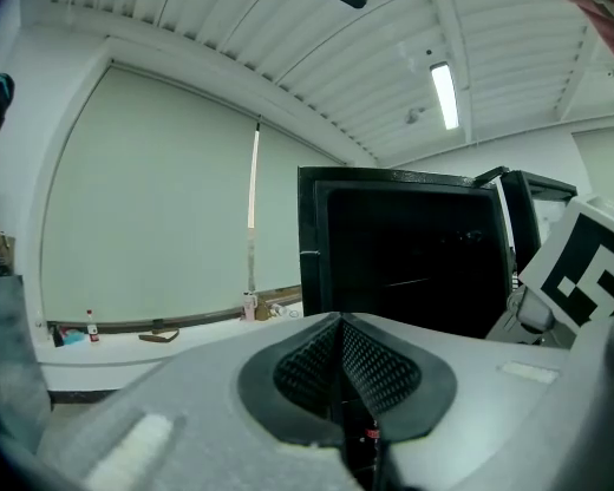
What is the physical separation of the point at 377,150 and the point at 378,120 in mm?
878

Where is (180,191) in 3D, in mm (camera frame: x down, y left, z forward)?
(-423, 1081, 1333)

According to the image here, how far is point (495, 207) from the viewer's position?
0.208m

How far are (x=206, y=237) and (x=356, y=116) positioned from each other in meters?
2.524

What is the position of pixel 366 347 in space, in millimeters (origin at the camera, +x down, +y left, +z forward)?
(53, -29, 81)

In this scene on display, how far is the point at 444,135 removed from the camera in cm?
220.4

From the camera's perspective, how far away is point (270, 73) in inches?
58.91

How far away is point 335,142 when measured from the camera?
2.488 meters

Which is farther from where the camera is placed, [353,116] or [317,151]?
[317,151]

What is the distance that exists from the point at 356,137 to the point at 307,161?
109.1 cm

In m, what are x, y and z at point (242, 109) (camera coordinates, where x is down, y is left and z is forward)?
(-1.529, 0.791, 1.683)

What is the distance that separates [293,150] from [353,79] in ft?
3.919

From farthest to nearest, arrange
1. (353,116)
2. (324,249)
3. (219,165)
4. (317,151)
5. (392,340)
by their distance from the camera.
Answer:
(317,151)
(353,116)
(219,165)
(324,249)
(392,340)

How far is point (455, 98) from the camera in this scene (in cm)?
117.8

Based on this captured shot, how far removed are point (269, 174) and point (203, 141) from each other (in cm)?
79.2

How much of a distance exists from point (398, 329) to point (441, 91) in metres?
2.429

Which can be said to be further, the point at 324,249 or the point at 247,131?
the point at 247,131

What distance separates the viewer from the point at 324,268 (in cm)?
19.5

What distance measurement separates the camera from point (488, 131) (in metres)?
1.655

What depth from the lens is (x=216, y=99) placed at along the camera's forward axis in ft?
4.804

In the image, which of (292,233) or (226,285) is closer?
(226,285)

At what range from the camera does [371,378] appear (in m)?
0.077

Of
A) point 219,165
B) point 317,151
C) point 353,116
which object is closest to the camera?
point 219,165
